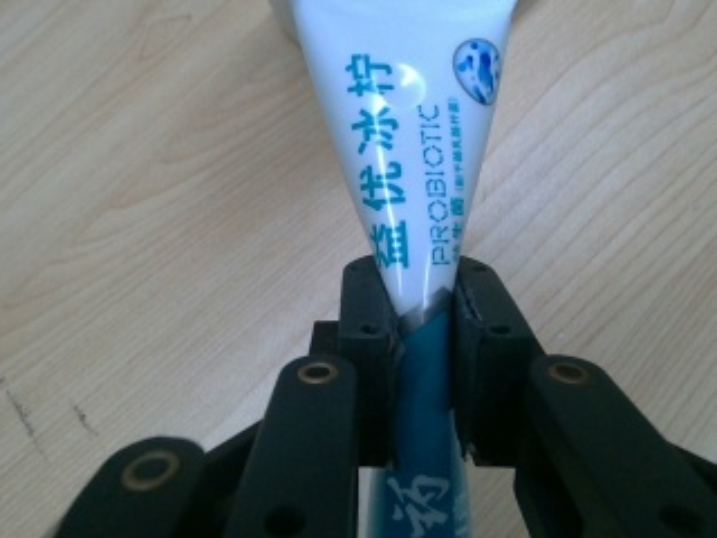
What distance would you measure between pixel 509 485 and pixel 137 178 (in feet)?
0.646

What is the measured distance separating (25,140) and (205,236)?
0.107 meters

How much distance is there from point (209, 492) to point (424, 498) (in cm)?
3.4

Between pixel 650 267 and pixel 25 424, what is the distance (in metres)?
0.255

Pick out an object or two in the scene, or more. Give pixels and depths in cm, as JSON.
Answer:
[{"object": "white toothpaste tube", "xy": [397, 158], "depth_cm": 8.5}]

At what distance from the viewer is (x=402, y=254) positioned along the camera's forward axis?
3.44 inches

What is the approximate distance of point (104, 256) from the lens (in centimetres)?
21.2

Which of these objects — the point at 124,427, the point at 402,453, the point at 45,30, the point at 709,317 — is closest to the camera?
the point at 402,453

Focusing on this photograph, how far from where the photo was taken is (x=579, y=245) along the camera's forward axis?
0.183 meters

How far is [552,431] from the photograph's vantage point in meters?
0.064

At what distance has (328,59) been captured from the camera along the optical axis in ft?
0.281

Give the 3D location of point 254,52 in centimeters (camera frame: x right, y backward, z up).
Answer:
(-4.8, -22.2, 9.9)

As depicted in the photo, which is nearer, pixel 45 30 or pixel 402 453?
pixel 402 453

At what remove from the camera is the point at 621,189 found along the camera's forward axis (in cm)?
18.5

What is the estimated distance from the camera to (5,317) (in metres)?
0.213

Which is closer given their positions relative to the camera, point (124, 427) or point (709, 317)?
point (709, 317)

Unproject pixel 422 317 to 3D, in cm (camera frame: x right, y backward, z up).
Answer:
(1.2, -9.0, -0.9)

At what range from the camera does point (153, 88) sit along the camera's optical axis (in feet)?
0.743
